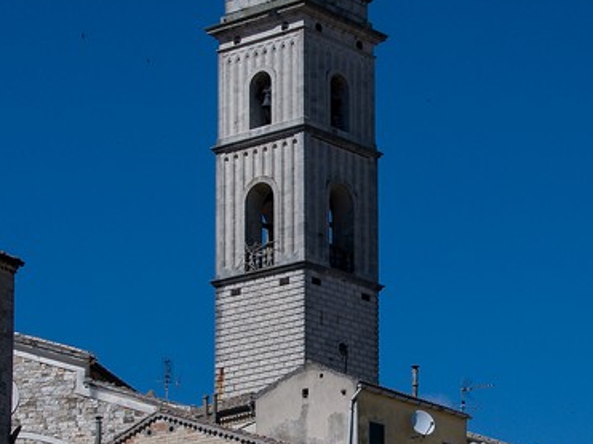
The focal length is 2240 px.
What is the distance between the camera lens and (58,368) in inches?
2380

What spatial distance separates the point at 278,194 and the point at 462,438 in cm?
1917

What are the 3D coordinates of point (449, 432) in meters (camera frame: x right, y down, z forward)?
(4.27, 5.86, 62.35)

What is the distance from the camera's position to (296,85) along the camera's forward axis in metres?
80.5

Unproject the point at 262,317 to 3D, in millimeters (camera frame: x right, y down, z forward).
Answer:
(-1166, 3315, 78456)

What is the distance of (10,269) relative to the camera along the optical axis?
5009 centimetres

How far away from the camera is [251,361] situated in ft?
256

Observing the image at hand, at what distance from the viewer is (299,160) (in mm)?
79473

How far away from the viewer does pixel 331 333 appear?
7831 centimetres

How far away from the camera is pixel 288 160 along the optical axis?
7994 cm

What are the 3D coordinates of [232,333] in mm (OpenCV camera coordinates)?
(-2241, 3907, 79206)

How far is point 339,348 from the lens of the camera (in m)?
78.4

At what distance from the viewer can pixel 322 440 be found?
5884cm
